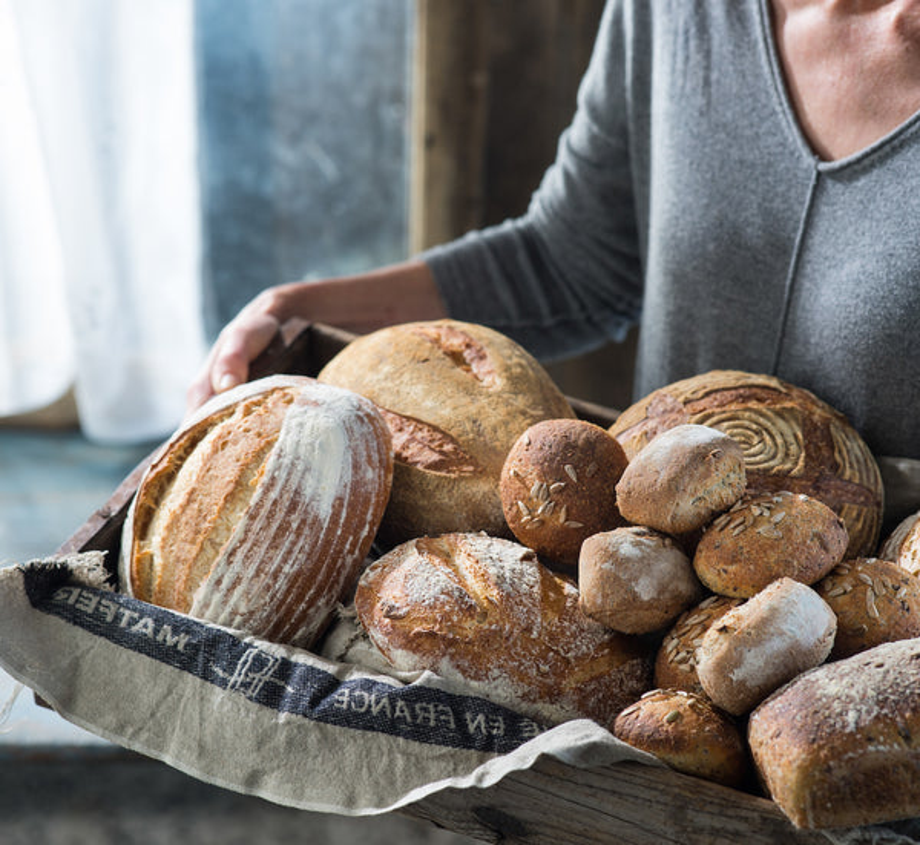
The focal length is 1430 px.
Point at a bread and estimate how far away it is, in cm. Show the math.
Pixel: (499, 629)
Edges: (367, 571), (643, 690)
Apparent span = √((643 − 367)² + (690 − 571)²) = 301 px
Physical span ≈ 23.8 cm
Depth = focal length × physical span ÷ apparent span = 1430 × 23.8 ÷ 301 = 113.1 cm
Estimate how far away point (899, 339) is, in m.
1.364
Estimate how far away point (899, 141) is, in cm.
133.9
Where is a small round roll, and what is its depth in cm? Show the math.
Pixel: (770, 543)
Edges: (693, 563), (844, 525)
Apparent span = √((844 − 693)² + (563 − 525)²) = 156 px
Physical span ≈ 11.6 cm
Depth = focal length × physical span ÷ apparent span = 1430 × 11.6 ÷ 156 = 106.3 cm
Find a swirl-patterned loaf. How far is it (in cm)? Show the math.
Pixel: (773, 440)
Edges: (653, 391), (880, 493)
Apparent span = √((880 − 653)² + (493 − 391)²) = 249 px
Physical span ≈ 22.1 cm
Depth = focal length × physical span ÷ apparent span = 1430 × 22.1 ÷ 249 = 126.9 cm
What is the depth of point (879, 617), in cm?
105.5
